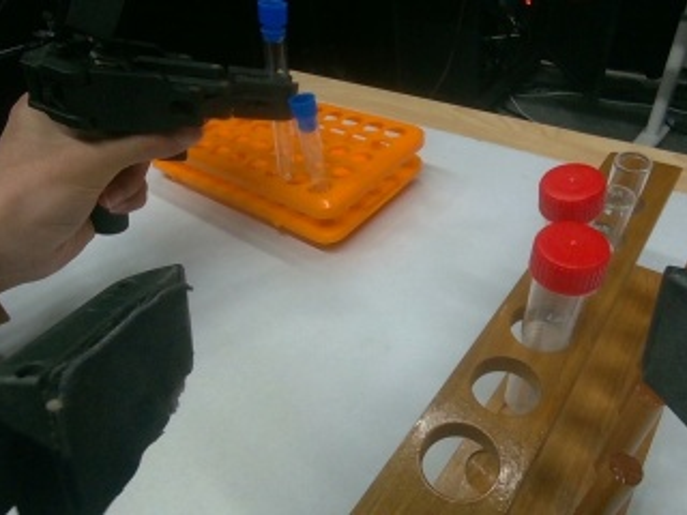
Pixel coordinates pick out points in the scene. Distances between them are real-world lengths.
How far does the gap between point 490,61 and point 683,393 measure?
1828mm

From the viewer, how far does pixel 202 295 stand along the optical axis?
1.079 ft

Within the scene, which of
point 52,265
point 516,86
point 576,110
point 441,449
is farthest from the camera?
point 516,86

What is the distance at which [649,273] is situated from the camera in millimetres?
264

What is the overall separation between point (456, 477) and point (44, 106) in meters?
0.267

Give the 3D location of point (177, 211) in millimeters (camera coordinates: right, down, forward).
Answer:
(-144, -40, 413)

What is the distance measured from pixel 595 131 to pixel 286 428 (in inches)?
68.14

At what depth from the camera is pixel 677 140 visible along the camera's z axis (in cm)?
147.1

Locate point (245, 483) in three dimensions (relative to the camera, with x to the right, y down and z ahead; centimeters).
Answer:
(-4.7, 10.9, 22.5)

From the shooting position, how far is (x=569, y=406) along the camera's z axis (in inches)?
8.40

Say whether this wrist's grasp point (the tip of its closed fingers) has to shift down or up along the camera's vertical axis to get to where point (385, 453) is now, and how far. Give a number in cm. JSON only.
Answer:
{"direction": "down", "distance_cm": 8.7}

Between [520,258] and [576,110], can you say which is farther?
[576,110]

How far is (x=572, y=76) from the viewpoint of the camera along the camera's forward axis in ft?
5.465

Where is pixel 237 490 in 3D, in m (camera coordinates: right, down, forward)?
(-0.050, 0.111, 0.224)

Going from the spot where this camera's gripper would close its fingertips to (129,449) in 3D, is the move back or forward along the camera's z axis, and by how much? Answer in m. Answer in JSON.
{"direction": "back", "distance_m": 0.043}

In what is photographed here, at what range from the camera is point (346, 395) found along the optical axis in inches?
9.98

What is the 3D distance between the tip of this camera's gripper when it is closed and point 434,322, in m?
0.177

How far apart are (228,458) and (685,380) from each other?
0.214m

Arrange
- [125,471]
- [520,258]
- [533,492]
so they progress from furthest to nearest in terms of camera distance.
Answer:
[520,258]
[533,492]
[125,471]

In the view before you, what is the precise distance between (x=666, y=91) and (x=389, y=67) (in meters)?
0.878

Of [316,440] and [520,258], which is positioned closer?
[316,440]

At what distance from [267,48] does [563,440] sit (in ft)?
0.848

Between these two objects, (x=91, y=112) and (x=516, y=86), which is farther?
(x=516, y=86)

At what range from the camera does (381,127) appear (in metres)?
0.383

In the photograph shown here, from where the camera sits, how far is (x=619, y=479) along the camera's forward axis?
5.23 inches

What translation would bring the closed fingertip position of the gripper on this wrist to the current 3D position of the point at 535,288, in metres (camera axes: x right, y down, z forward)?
(0.044, 0.001, 0.029)

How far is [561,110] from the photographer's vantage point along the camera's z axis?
1.749m
